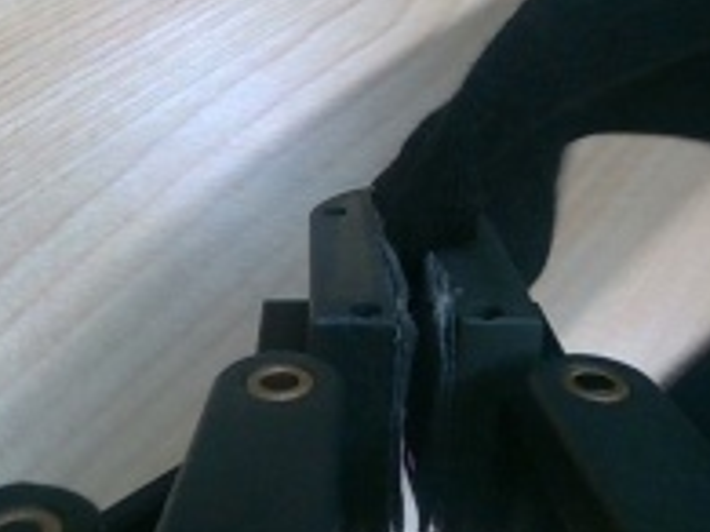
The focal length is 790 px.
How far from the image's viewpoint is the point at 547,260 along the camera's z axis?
169 millimetres

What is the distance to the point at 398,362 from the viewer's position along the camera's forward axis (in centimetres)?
8.3

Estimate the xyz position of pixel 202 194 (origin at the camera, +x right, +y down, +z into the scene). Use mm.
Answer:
(-30, -14, 153)

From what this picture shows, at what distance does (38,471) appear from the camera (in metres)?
0.13

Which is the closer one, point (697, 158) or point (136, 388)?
point (136, 388)

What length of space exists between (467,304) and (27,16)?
0.12m

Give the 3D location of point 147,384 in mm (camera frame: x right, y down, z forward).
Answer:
(-36, 20, 136)

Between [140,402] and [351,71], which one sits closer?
[140,402]

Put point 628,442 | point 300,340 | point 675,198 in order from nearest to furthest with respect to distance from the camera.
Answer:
point 628,442
point 300,340
point 675,198

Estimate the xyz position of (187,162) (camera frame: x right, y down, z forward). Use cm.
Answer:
(-3.4, -2.1, 15.5)

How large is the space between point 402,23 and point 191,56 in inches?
2.02

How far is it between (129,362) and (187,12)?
79mm

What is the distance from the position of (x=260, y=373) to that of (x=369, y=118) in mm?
105

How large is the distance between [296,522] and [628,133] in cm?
15.8

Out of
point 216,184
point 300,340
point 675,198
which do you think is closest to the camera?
point 300,340

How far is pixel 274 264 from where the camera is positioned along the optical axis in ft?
0.50

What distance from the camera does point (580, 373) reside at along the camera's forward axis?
7.7 centimetres

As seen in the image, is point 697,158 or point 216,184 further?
point 697,158

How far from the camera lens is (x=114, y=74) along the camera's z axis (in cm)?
15.8

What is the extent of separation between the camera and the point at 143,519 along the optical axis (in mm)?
68

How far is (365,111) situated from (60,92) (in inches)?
2.51

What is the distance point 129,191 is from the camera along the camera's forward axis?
0.15m

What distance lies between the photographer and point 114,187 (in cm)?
14.9
